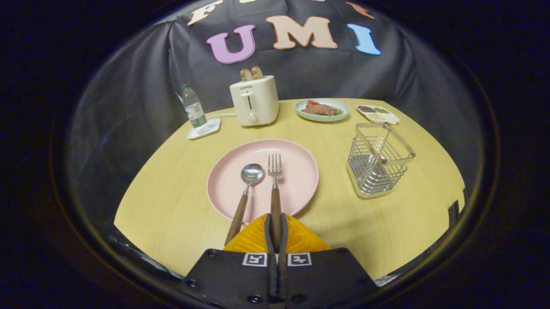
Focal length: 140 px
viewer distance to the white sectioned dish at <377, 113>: 41 centimeters
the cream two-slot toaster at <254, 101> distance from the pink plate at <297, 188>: 30 centimeters
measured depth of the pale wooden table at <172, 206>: 23 centimeters
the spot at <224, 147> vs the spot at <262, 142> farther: the spot at <224, 147>
